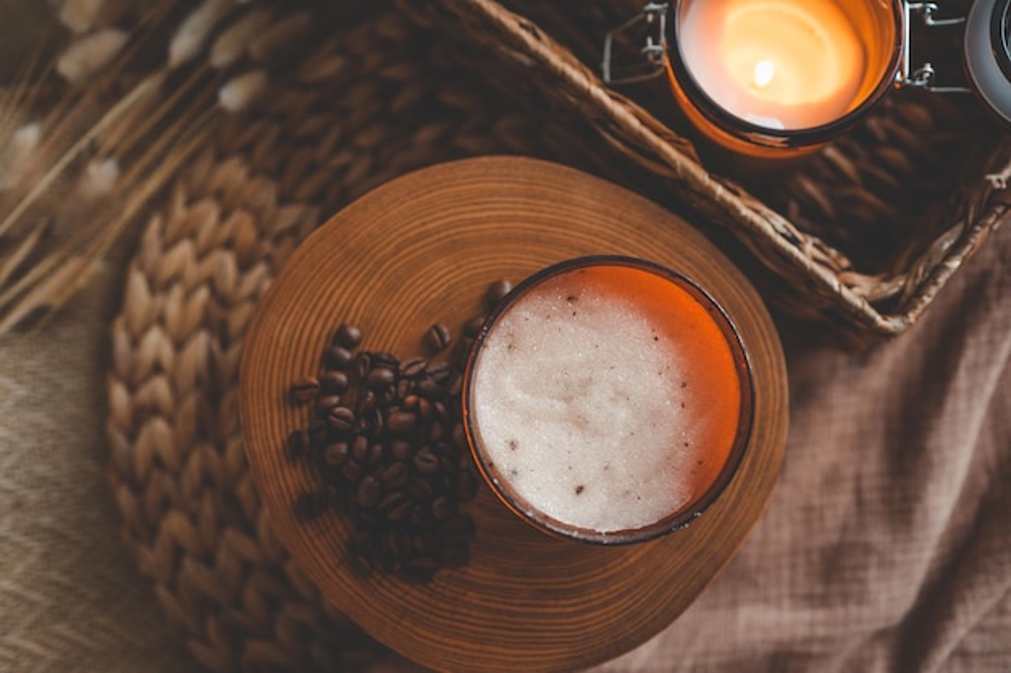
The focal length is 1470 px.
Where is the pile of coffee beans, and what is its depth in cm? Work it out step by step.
Pixel: (391, 449)
Edges: (388, 352), (398, 575)
Span in pixels = √((398 − 388)² + (575 − 352)²) = 223 px
True span ≈ 6.9 cm
Distance = focal length × true span / span in pixels = 1470 × 6.9 / 223 = 45.5 cm
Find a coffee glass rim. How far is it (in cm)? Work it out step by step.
Pixel: (732, 455)
Edges: (548, 533), (690, 278)
Span in pixels = √((690 − 548)² + (533 − 278)²) = 292 px
True span ≈ 8.2 cm
Distance = focal length × true span / span in pixels = 1470 × 8.2 / 292 = 41.3 cm
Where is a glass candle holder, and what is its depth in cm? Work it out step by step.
Pixel: (608, 399)
Edges: (465, 405), (753, 396)
Span in pixels = √((753 − 465)² + (405 − 396)²) = 288 px
True span ≈ 8.3 cm
Distance = focal length × true span / span in pixels = 1470 × 8.3 / 288 = 42.4 cm
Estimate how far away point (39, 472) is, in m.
0.52
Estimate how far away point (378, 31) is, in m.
0.52
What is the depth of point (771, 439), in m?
0.46
